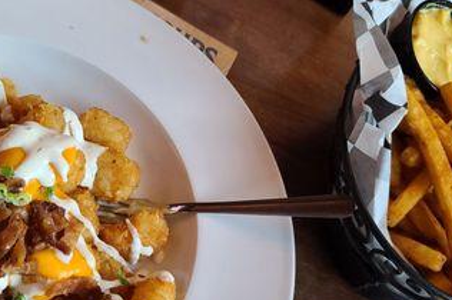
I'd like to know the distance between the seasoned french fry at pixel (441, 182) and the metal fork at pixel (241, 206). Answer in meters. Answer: Straight-line distance, the seasoned french fry at pixel (441, 182) to the metal fork at pixel (241, 206): 0.111 meters.
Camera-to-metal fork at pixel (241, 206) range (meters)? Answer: From the viewpoint of this photo, the metal fork at pixel (241, 206) is 0.603 meters away.
